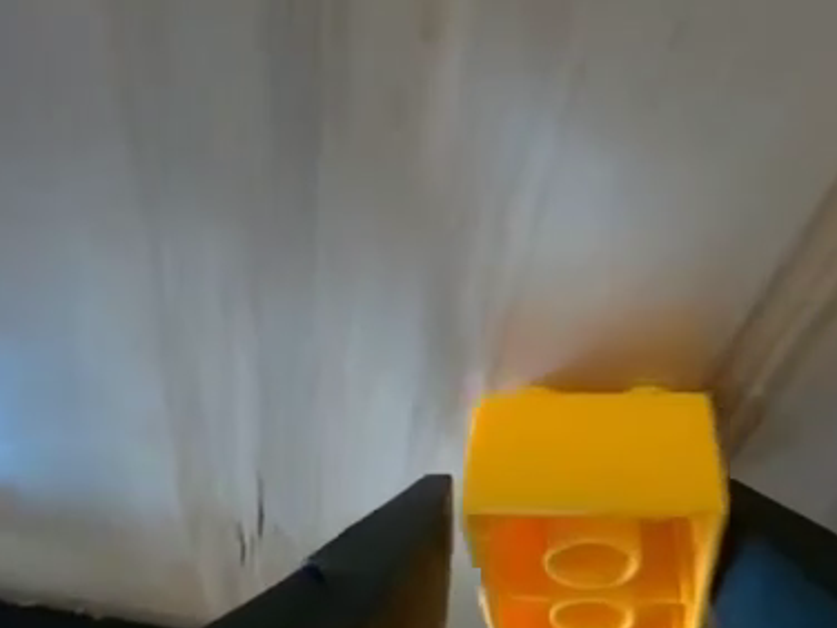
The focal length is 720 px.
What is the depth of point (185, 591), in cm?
16.0
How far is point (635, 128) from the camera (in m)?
0.08
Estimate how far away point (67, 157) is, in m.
0.08
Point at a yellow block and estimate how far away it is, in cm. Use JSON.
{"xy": [588, 462], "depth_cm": 9.2}
